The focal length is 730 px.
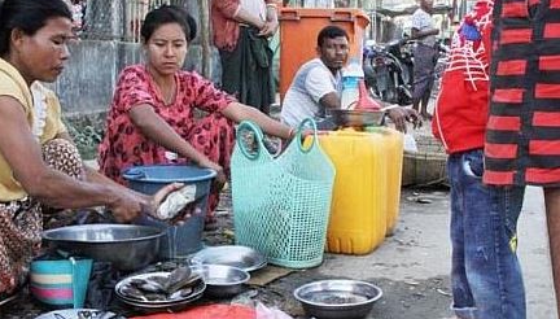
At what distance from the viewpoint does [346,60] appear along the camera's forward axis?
5.14 meters

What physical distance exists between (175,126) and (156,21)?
55cm

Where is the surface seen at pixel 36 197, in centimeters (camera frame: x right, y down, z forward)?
(-91, 14, 269)

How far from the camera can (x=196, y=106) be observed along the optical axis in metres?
4.06

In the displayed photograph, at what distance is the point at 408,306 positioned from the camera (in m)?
3.07

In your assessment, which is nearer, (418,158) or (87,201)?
(87,201)

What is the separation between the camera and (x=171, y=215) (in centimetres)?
317

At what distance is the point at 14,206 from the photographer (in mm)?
2791

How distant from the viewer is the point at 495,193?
212cm

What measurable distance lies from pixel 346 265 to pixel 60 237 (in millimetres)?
1402

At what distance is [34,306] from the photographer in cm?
292

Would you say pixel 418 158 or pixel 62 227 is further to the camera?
pixel 418 158

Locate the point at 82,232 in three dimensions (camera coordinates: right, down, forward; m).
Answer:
(-0.87, 0.32, 3.17)

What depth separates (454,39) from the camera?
7.77 ft

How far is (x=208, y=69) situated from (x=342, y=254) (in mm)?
5364

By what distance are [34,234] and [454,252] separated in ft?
5.30

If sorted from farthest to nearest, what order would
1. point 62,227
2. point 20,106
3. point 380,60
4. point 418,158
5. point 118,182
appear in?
point 380,60
point 418,158
point 118,182
point 62,227
point 20,106

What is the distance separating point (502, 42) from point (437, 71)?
32.7ft

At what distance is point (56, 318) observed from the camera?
8.46ft

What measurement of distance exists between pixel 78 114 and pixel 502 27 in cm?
549

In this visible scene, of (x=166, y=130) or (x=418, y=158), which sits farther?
(x=418, y=158)

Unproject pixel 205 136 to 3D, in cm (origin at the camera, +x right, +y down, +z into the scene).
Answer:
(-40, -12, 390)

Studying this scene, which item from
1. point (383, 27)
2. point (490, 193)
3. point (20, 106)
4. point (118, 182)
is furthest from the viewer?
point (383, 27)
